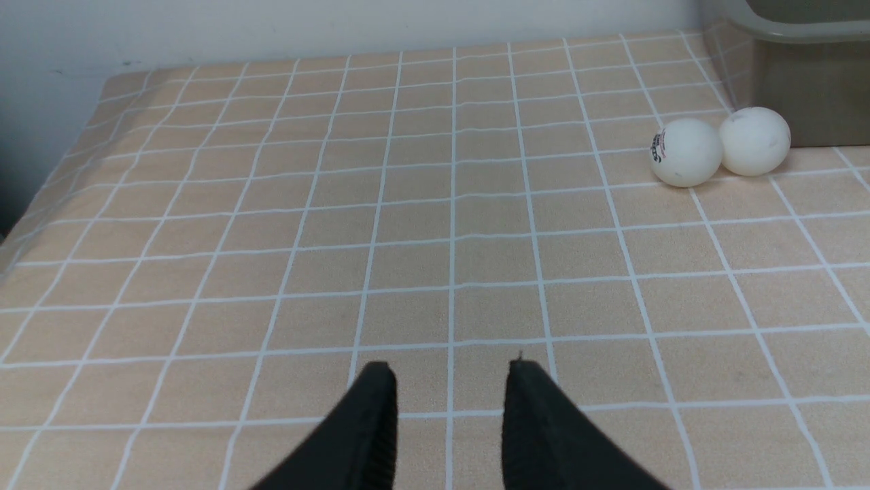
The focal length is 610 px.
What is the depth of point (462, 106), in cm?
47.4
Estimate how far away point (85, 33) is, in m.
0.569
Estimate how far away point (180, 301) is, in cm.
34.3
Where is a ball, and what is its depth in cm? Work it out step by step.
Pixel: (753, 131)
Edges: (751, 107), (759, 175)
Apparent span = √((759 - 751)² + (175 - 107)²) = 68 px
Actual span ≈ 3.9 cm
Depth = focal length · actual span / apparent span = 610 · 3.9 / 68 = 35.0 cm
